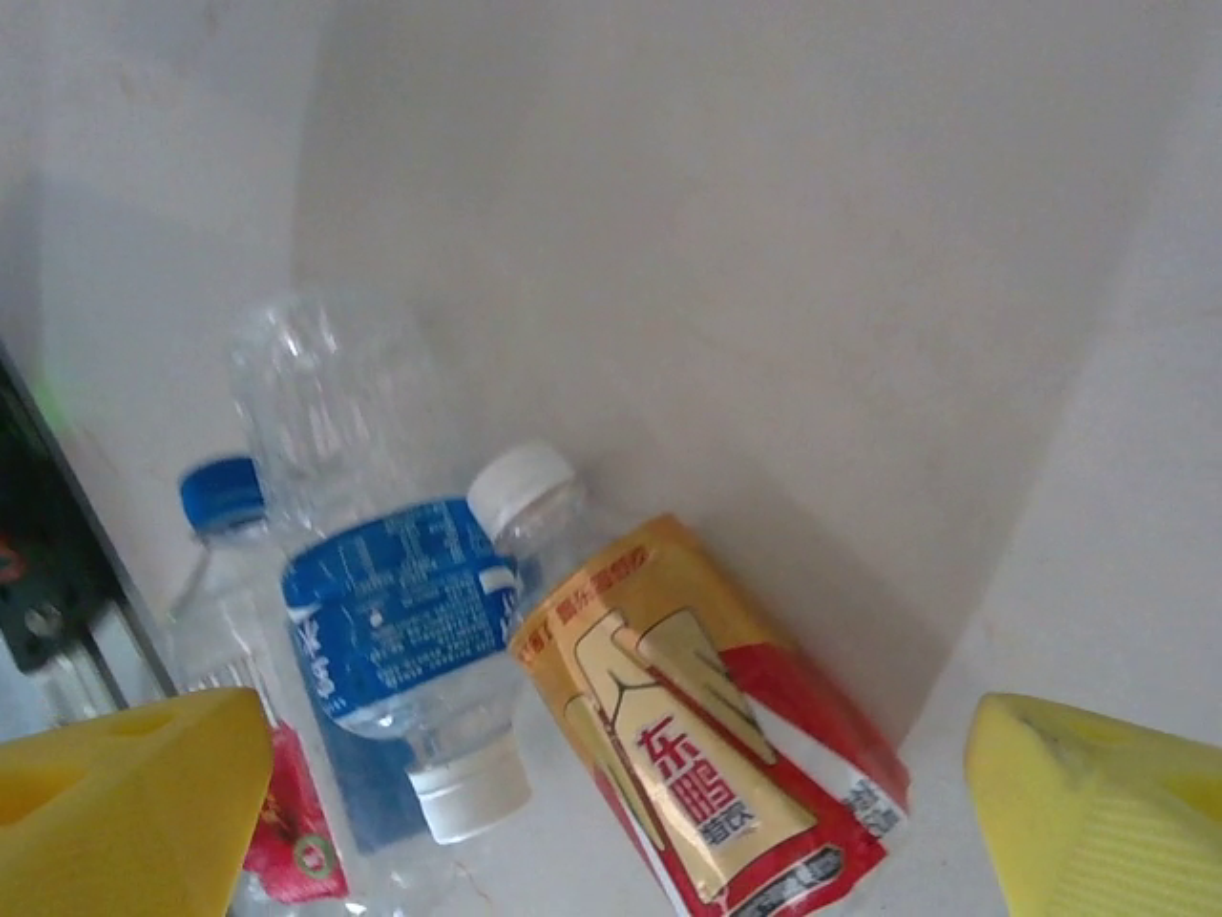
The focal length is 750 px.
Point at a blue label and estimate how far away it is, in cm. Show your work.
Position in the image: (413, 591)
Edges: (299, 647), (499, 556)
Size in the image = √((499 - 299)² + (647 - 556)²) = 220 px
True size ≈ 5.9 cm
Depth = focal length × true size / size in the image = 750 × 5.9 / 220 = 20.1 cm
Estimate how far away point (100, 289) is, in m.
0.338
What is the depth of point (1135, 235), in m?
0.181
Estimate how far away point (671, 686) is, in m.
0.168
